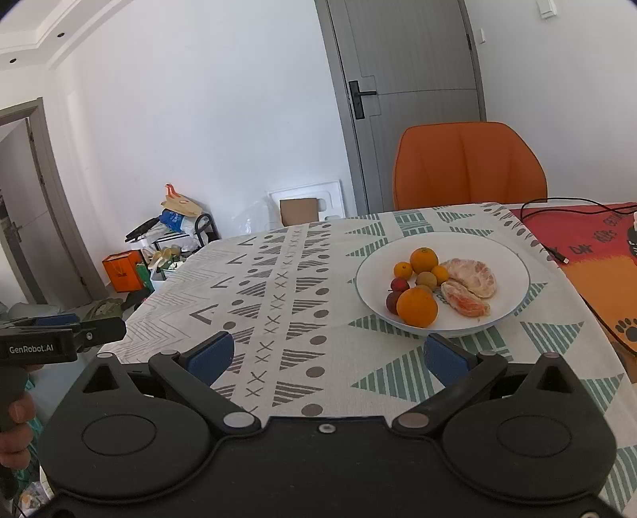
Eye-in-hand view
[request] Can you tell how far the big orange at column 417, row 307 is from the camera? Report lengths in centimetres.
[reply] 28.1cm
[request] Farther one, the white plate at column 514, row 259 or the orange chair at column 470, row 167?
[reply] the orange chair
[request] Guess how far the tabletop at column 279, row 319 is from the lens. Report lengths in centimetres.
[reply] 37.1cm
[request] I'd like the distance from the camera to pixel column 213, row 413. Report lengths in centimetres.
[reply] 5.7cm
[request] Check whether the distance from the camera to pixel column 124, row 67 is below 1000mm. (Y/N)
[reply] N
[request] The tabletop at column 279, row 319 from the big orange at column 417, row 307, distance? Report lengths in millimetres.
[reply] 176mm
